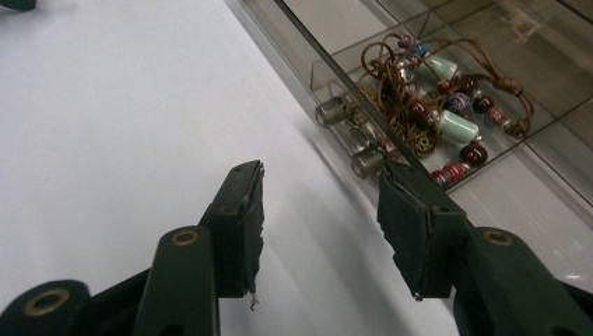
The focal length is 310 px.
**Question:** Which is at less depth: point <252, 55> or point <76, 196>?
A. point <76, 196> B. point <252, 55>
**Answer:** A

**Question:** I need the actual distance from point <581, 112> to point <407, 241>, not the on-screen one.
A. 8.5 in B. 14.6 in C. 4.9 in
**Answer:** C

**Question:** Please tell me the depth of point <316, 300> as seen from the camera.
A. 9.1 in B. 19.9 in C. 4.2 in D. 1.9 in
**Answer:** C

